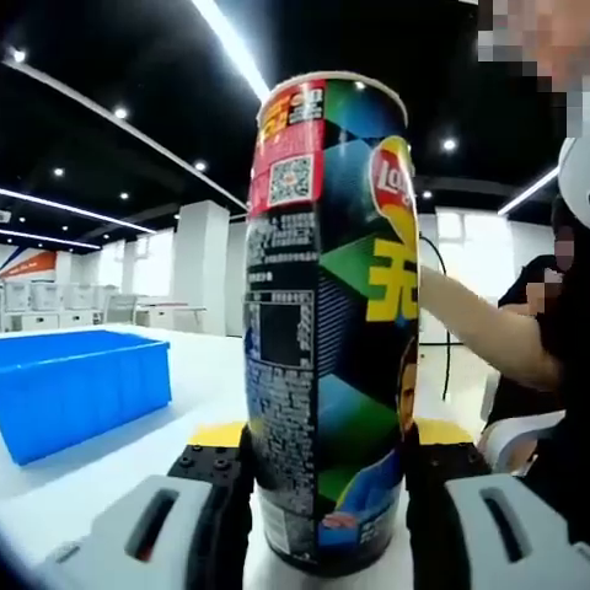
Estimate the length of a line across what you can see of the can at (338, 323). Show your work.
Actual size ≈ 5.3 cm
Edges: (245, 323), (417, 323)
Apparent size = 417 - 245 = 172 px
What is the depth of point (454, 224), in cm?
452.2
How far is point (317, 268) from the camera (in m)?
0.07
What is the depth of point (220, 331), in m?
4.36
